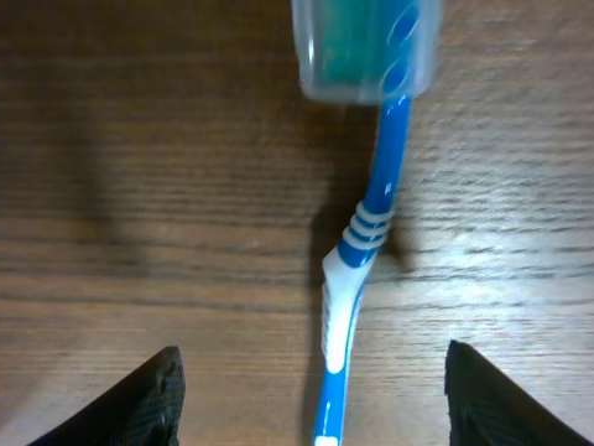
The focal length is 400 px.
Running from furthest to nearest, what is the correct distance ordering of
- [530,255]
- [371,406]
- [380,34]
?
[371,406] > [530,255] > [380,34]

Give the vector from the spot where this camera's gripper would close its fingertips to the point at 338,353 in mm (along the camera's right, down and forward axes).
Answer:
(11, 4, 23)

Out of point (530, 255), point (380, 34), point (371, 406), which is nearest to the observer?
point (380, 34)

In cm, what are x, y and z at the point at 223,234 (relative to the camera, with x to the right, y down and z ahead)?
(-1.9, 0.3, 10.3)

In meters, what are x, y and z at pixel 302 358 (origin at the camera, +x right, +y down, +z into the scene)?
(0.002, 0.042, 0.126)

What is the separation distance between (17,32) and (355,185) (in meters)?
0.078

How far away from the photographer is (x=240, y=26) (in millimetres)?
79

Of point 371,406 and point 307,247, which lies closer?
point 307,247

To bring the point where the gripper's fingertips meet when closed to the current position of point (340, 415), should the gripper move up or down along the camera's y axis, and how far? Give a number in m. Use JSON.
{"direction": "down", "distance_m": 0.030}

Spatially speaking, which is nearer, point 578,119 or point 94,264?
point 578,119

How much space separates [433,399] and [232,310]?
75 mm

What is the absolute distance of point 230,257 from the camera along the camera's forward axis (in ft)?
0.351

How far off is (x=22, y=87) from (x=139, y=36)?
0.029 metres

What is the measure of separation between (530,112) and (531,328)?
0.216 ft

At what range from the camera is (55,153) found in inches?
3.68

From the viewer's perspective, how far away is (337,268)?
102mm

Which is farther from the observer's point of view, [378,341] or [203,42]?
[378,341]

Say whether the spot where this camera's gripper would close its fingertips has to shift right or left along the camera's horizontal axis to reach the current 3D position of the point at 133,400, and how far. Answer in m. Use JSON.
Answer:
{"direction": "left", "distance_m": 0.029}

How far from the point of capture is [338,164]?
9.3 cm

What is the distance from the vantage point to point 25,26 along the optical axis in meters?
0.080

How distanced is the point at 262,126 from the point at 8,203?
0.068 m

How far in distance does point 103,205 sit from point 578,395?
15.8 centimetres

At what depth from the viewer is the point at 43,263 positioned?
0.110 metres

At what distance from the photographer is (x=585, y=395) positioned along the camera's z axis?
0.132m

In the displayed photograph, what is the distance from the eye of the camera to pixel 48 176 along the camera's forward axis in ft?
0.317

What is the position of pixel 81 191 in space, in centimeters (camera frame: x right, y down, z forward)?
(-5.3, -0.8, 9.8)

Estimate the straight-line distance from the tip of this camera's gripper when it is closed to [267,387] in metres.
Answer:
0.044
